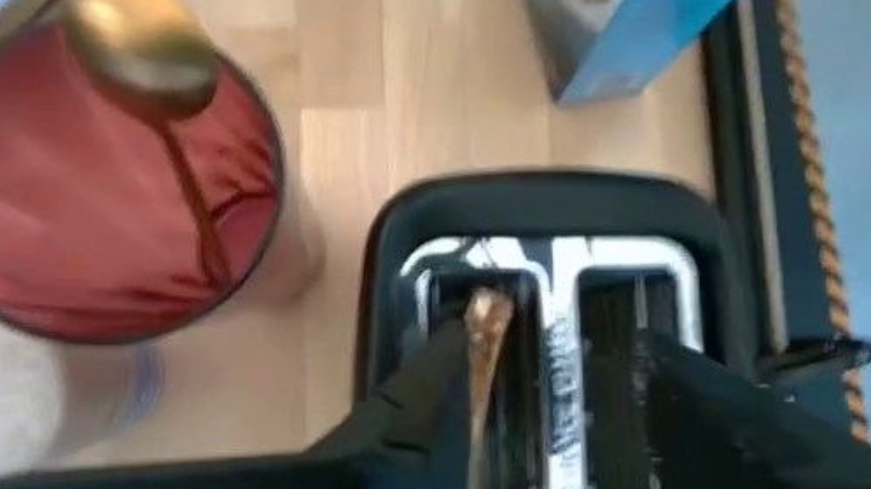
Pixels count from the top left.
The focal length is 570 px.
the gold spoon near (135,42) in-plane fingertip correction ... left 0.11 metres, then up 0.06 metres
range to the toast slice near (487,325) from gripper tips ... 0.05 metres
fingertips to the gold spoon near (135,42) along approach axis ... 0.07 metres
